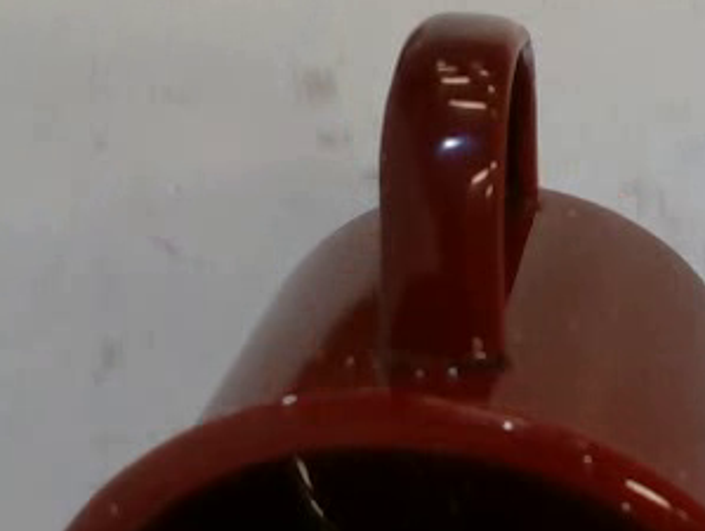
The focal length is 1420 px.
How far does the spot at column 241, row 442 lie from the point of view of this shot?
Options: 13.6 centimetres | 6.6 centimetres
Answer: 13.6 centimetres
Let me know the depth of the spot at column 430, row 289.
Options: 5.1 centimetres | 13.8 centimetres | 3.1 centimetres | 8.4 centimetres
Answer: 13.8 centimetres
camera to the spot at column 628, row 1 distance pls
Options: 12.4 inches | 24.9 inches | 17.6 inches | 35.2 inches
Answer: 12.4 inches
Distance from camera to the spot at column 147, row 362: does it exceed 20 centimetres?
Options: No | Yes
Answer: Yes
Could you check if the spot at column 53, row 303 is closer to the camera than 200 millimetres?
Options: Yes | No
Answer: No
